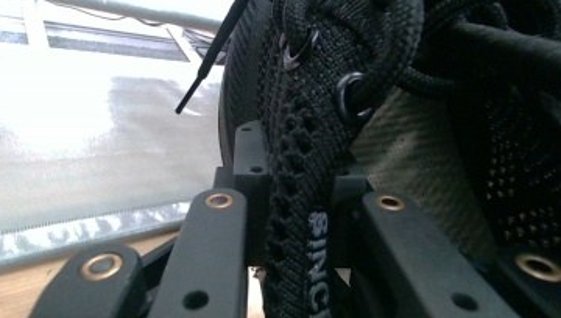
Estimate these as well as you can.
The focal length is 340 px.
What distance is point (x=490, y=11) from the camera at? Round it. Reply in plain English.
The camera is 9 cm from point (x=490, y=11).
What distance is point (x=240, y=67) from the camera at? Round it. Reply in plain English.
The camera is 13 cm from point (x=240, y=67).
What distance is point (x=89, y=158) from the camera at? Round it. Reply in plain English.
The camera is 32 cm from point (x=89, y=158).
